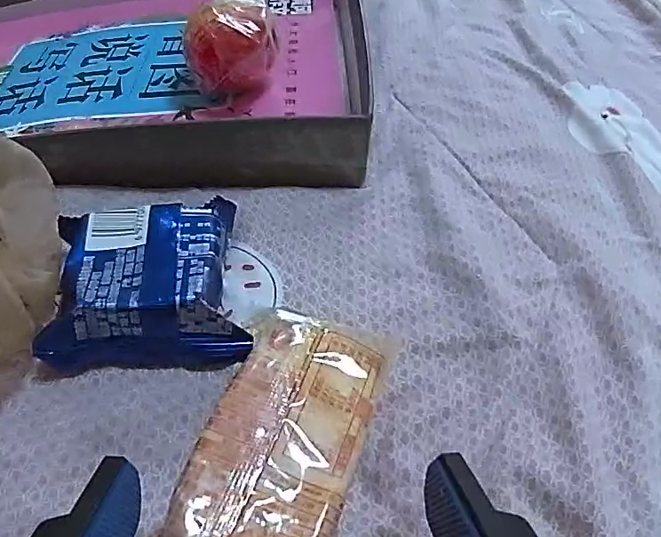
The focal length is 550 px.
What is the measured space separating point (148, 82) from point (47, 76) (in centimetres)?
7.7

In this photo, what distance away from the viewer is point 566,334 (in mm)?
179

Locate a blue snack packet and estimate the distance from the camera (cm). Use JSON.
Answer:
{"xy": [146, 284], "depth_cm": 15.9}

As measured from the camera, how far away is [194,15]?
25.2 centimetres

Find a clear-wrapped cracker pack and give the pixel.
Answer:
(283, 471)

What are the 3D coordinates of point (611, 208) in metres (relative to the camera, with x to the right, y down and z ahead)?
(0.130, -0.030, 0.228)

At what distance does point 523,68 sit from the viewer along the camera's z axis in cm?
31.1

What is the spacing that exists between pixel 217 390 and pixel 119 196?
10.9cm

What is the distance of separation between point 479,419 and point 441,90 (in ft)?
0.64

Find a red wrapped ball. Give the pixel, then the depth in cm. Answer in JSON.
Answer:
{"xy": [232, 44], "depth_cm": 23.8}

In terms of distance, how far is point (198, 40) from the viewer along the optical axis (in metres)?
0.24

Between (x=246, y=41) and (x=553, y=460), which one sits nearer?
(x=553, y=460)

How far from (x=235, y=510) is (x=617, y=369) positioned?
134 mm

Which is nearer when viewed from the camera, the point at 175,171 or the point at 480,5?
the point at 175,171

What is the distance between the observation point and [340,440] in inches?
5.13

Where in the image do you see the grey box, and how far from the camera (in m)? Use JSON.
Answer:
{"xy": [203, 156], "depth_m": 0.228}

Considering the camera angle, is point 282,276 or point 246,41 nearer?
point 282,276

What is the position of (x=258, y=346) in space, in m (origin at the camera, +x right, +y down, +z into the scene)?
(-0.020, 0.021, 0.148)

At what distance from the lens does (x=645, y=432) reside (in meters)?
0.15

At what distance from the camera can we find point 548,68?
31.4 centimetres

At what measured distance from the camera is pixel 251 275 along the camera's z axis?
0.20 meters
